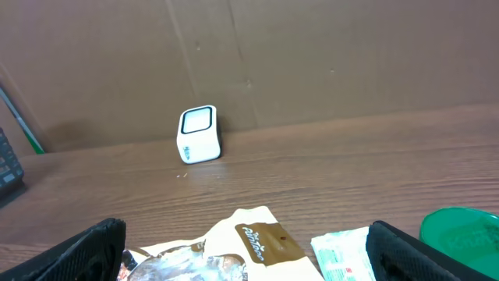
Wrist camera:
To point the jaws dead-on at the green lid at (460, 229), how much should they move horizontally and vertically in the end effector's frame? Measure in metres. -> right: 0.157 metres / down: 0.066 metres
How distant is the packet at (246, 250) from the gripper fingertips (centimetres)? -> 20.4 centimetres
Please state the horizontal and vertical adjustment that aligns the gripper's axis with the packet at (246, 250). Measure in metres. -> left: 0.001 metres / down: 0.157 metres
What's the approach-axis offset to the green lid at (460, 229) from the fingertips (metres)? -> 0.070 metres
